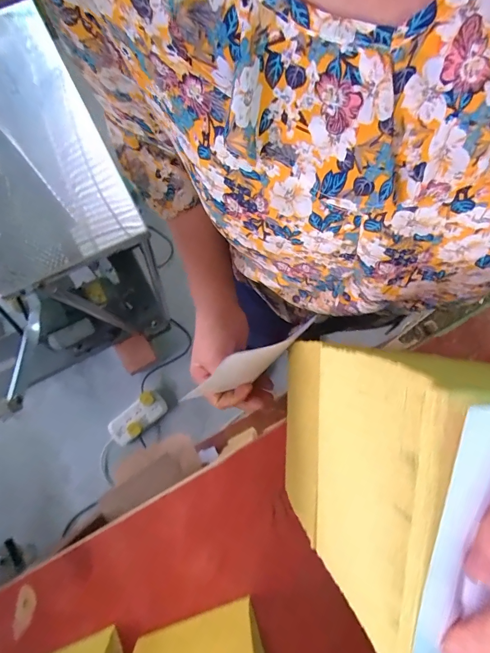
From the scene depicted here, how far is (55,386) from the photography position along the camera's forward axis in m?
1.185

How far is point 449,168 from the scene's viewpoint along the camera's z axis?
152 mm

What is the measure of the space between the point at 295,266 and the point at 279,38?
0.154 meters

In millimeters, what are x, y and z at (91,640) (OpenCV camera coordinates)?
(-151, 308, 343)

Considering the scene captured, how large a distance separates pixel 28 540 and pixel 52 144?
2145 millimetres

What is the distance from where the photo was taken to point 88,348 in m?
1.082

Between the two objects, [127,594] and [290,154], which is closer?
[290,154]

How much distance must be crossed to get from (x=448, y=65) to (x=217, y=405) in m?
0.346

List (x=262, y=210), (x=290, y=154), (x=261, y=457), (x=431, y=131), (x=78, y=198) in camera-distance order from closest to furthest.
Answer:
(x=431, y=131), (x=290, y=154), (x=262, y=210), (x=261, y=457), (x=78, y=198)

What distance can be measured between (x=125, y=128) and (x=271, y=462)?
1.250ft

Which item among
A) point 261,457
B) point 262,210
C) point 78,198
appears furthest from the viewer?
point 78,198

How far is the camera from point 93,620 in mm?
350

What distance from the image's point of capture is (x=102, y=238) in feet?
8.766

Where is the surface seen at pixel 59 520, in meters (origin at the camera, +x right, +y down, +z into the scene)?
(-0.634, 0.663, 1.193)

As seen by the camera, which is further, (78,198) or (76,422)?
(78,198)

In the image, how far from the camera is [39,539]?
1.148m

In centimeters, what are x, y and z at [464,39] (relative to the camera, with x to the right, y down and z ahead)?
(8.3, -10.9, 13.2)

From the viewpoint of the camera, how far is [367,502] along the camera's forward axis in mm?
217

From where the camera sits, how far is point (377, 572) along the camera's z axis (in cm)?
19.8

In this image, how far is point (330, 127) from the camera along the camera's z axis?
0.170m

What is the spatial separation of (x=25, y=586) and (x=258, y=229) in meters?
0.415

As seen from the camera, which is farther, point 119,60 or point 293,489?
point 293,489

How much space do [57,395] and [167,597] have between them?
101.1 cm
